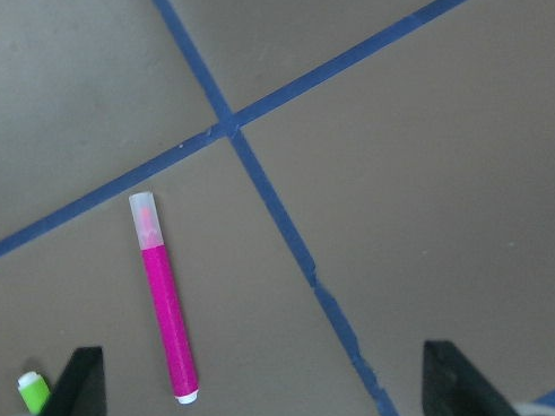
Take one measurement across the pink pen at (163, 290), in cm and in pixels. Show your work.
Physical span: about 13.3 cm
Opposite edges: (141, 194), (189, 403)
Span in pixels = sqrt((189 - 141)^2 + (403 - 194)^2) = 214 px
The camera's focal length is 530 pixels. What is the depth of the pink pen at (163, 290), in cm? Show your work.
Distance = focal length * physical span / span in pixels = 530 * 13.3 / 214 = 32.9 cm
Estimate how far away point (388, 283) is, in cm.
32.4
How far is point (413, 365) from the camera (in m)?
0.319
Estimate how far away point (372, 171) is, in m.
0.330
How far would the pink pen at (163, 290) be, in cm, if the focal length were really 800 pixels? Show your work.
Distance = focal length * physical span / span in pixels = 800 * 13.3 / 214 = 49.7 cm
